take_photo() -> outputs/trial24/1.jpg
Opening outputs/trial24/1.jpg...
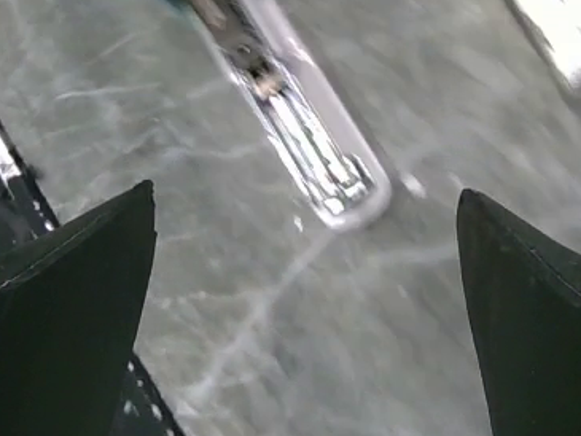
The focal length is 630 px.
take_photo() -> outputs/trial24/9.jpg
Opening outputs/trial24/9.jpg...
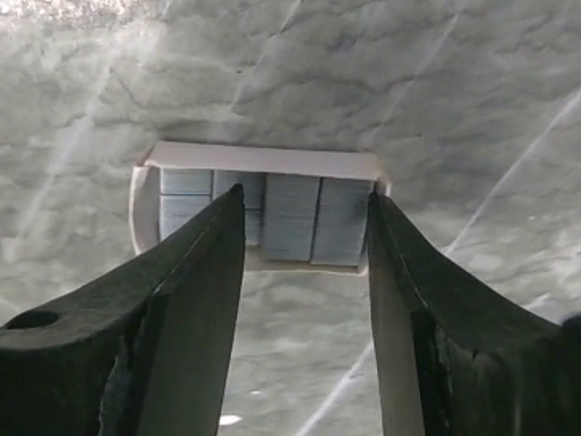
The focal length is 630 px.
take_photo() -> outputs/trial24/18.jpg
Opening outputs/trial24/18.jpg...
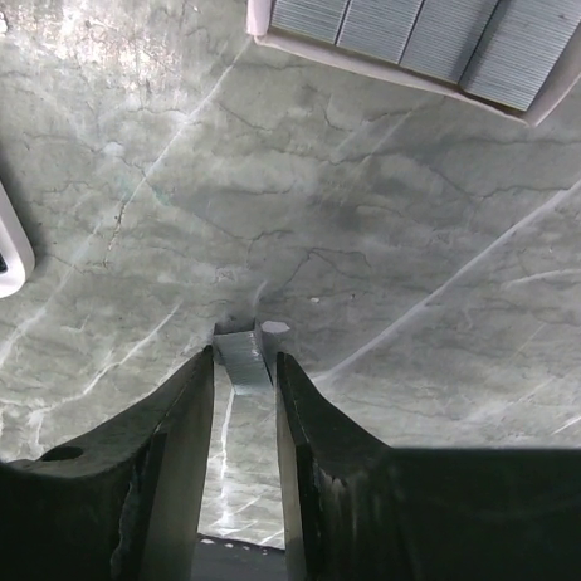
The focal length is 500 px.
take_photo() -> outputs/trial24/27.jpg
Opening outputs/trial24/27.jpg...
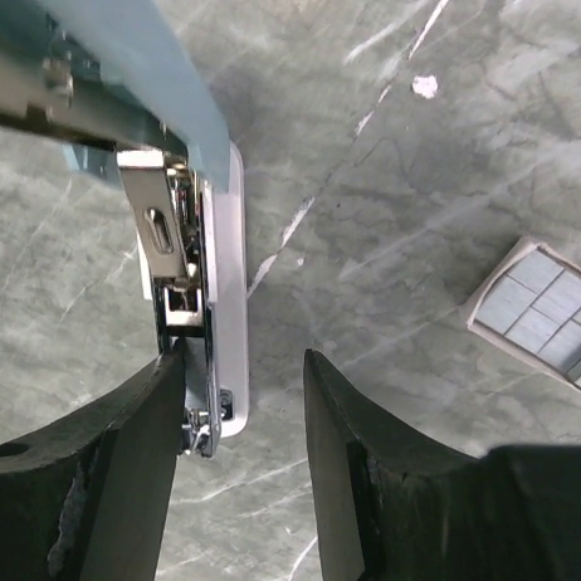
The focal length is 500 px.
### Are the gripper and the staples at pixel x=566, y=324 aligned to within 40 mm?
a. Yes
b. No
b. No

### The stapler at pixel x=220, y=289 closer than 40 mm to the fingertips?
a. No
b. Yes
b. Yes

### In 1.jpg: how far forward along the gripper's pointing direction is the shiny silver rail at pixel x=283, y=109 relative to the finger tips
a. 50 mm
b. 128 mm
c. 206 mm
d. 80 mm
d. 80 mm

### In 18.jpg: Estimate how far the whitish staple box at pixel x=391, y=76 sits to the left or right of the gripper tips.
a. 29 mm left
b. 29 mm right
b. 29 mm right

